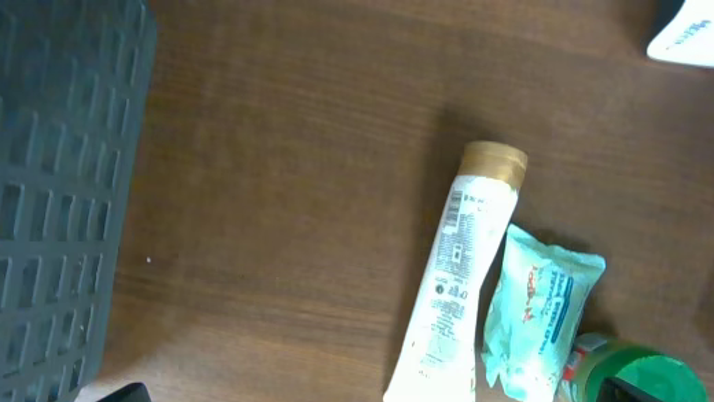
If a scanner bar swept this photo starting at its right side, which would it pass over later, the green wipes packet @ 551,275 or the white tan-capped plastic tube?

The white tan-capped plastic tube.

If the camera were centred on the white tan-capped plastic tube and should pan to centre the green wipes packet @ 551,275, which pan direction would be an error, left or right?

Left.

